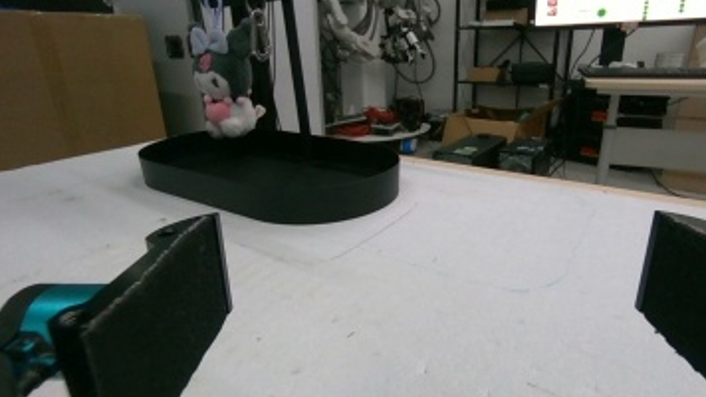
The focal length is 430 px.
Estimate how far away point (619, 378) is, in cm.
17.9
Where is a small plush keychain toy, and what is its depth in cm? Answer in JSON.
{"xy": [221, 50], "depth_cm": 45.9}
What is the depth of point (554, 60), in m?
2.734
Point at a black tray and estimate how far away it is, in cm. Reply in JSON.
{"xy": [280, 177], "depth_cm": 44.7}
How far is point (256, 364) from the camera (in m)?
0.192
